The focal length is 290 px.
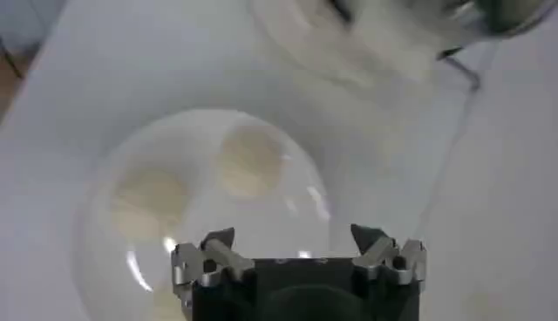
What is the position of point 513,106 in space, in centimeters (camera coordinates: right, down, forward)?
(45.8, -11.8, 56.7)

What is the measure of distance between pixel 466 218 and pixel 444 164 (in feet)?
0.327

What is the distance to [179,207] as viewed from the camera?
13.64 inches

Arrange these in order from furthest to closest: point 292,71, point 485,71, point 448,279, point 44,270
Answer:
point 485,71 → point 448,279 → point 292,71 → point 44,270

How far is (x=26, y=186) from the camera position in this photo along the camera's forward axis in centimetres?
29.2

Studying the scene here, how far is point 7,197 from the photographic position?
0.942 feet

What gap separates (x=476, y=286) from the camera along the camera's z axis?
481mm

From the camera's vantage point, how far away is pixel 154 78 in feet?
1.087

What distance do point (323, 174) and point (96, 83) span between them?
305mm

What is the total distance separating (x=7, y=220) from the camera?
11.33 inches

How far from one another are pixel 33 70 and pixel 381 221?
490 mm

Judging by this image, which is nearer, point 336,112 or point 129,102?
point 129,102

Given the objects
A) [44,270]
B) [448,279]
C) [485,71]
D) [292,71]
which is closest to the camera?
[44,270]

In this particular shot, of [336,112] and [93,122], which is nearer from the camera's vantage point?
[93,122]

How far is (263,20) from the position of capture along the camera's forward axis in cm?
36.5

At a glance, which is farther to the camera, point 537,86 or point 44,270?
point 537,86

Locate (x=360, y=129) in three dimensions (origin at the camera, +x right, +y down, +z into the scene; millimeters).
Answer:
(120, -56, 445)

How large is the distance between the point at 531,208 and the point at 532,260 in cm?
10.0

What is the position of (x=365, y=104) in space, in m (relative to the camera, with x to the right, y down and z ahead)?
(0.128, -0.095, 0.445)

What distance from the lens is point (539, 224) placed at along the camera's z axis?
574 mm

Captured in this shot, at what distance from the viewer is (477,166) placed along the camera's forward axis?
20.71 inches

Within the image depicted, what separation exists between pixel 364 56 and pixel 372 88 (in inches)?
7.22

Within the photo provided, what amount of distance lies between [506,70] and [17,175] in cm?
77.6
